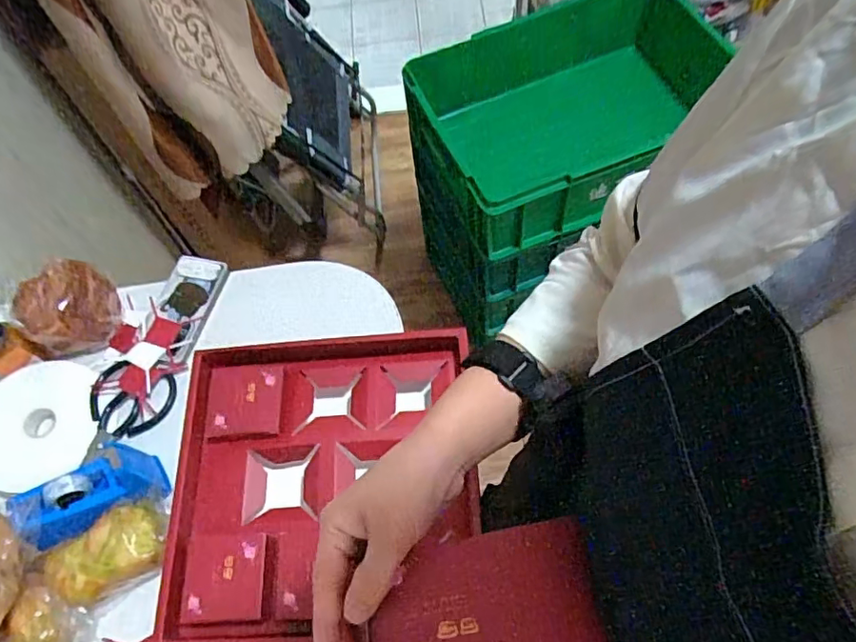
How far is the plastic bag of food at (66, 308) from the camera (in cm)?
72.9
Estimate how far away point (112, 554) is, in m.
0.578
